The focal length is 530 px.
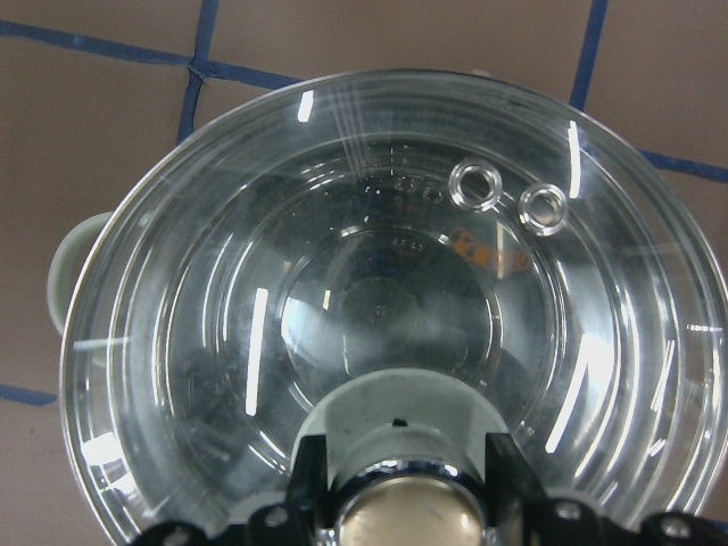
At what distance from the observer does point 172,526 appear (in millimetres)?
106

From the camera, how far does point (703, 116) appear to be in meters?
0.342

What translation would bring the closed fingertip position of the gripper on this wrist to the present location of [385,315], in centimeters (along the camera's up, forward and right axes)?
(4.1, 5.9, -0.4)

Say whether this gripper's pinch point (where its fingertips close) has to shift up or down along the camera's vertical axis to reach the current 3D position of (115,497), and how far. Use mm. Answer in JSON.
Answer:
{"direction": "down", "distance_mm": 22}

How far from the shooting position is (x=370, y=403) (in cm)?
15.8

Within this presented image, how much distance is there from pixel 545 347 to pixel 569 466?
4.8 cm

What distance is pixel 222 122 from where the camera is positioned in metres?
0.183

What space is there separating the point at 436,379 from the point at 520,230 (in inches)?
3.04

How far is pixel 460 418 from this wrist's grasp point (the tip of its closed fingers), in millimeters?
22

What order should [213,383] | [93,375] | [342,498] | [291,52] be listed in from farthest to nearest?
[291,52]
[213,383]
[93,375]
[342,498]

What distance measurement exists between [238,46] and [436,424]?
0.927 ft

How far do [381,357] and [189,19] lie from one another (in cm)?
25.6

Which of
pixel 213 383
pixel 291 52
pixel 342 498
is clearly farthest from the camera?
pixel 291 52

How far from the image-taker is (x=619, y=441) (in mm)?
207

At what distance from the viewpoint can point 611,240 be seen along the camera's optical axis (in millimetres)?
196

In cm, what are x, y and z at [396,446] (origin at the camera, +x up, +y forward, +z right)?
(-4.5, 13.9, 0.8)

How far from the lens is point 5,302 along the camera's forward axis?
1.171ft

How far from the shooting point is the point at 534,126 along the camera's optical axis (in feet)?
0.620

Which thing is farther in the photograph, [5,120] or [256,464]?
[5,120]

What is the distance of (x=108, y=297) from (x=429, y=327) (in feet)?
0.405

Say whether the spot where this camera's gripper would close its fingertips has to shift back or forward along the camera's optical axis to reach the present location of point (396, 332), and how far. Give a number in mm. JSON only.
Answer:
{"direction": "forward", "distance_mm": 59}

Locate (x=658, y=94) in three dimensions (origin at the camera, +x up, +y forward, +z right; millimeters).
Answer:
(117, 341, 189)

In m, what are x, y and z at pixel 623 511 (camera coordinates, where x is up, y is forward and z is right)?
(-0.090, 0.200, 0.098)

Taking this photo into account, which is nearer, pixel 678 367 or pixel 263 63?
pixel 678 367

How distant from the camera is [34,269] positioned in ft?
1.162

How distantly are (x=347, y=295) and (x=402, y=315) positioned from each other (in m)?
0.024
